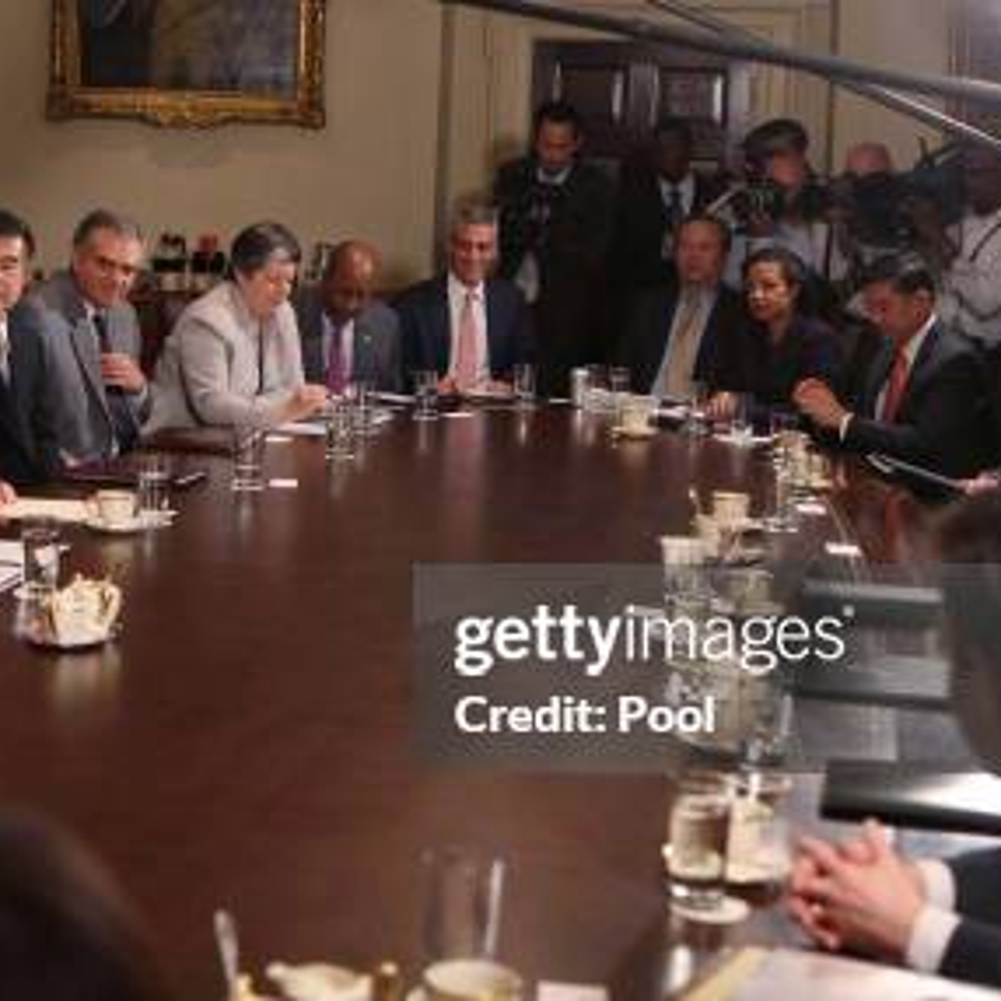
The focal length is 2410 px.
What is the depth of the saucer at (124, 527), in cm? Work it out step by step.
Edges: (85, 526), (172, 518)
Real size ≈ 15.4 cm
Size in the image = √((172 − 85)² + (526 − 518)²) = 87 px
Distance = focal length × real size / size in the image = 2410 × 15.4 / 87 = 426.6 cm
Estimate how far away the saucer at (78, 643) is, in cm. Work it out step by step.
Edges: (19, 637), (118, 638)
Real size ≈ 13.2 cm
Size in the image = √((118 − 19)² + (638 − 637)²) = 99 px
Distance = focal length × real size / size in the image = 2410 × 13.2 / 99 = 321.3 cm
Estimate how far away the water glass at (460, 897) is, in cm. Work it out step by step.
Edges: (465, 846), (465, 958)
Real size ≈ 9.0 cm
Size in the image = 958 − 846 = 112 px
Distance = focal length × real size / size in the image = 2410 × 9.0 / 112 = 193.7 cm
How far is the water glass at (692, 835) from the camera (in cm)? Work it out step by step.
Edges: (697, 773), (692, 911)
Real size ≈ 12.7 cm
Size in the image = √((697 − 692)² + (911 − 773)²) = 138 px
Distance = focal length × real size / size in the image = 2410 × 12.7 / 138 = 221.8 cm
